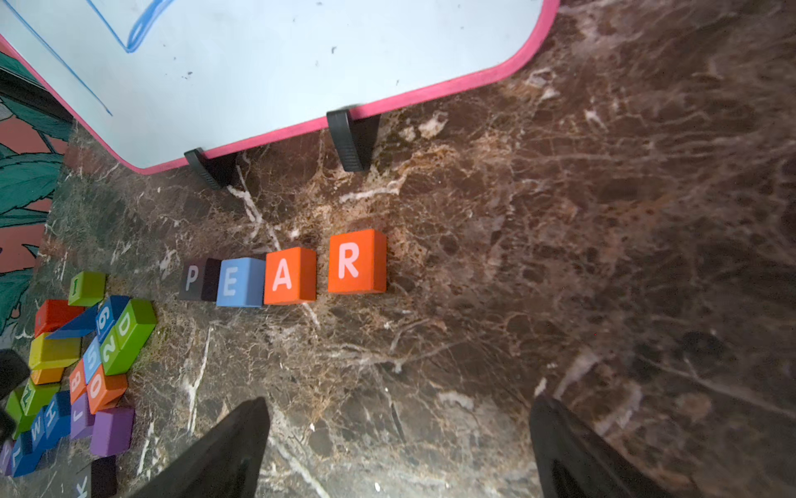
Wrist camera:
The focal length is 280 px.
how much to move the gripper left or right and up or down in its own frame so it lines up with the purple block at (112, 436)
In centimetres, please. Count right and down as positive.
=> (-23.1, 13.6)
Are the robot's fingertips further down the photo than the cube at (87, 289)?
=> yes
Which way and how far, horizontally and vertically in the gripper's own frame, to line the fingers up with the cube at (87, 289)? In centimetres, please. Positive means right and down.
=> (-33.0, 7.5)
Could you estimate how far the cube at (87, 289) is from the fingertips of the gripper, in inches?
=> 15.2
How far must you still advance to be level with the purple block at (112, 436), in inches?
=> 3.0
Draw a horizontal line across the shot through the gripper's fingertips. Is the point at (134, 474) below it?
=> yes
